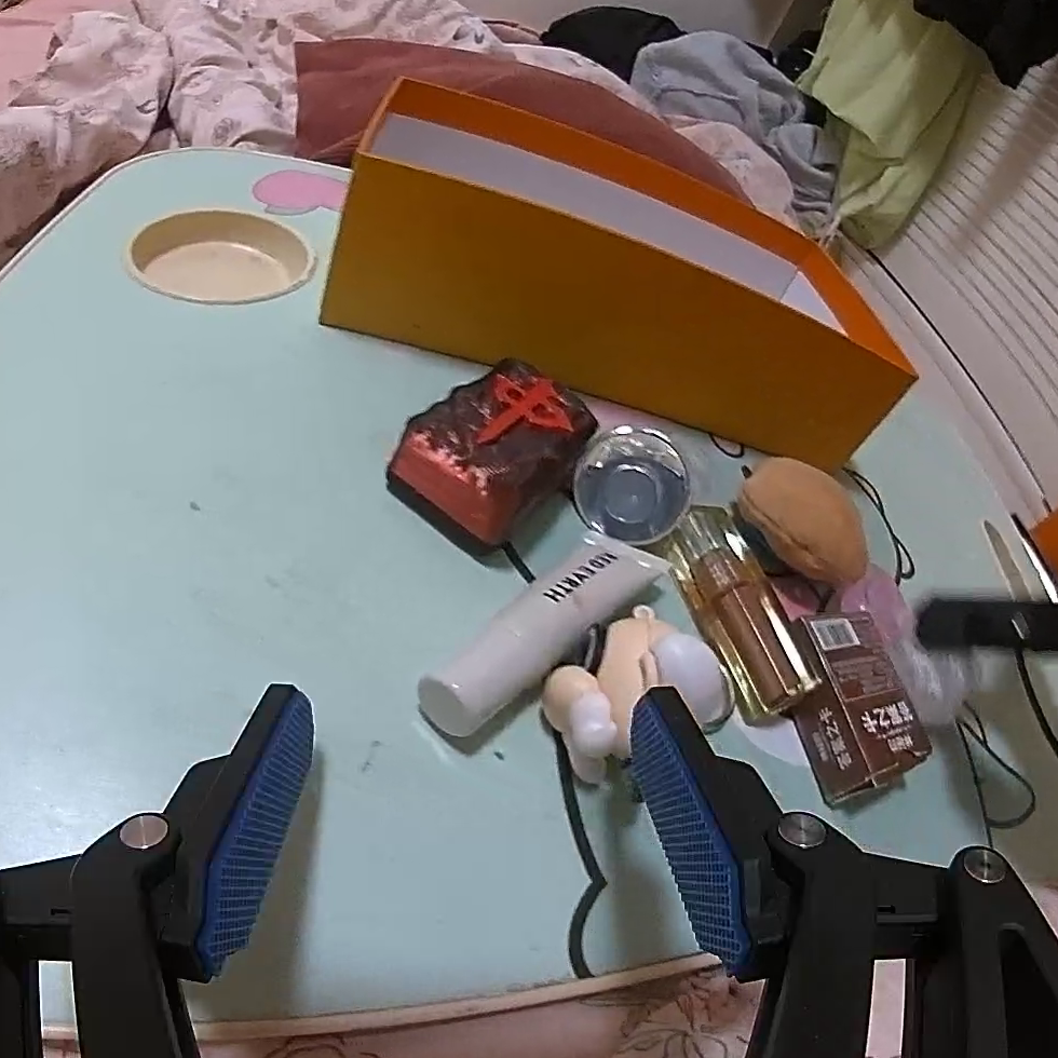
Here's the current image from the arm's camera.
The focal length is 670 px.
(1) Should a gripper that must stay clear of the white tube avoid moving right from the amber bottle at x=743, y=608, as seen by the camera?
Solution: no
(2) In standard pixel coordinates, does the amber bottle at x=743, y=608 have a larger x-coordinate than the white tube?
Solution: yes
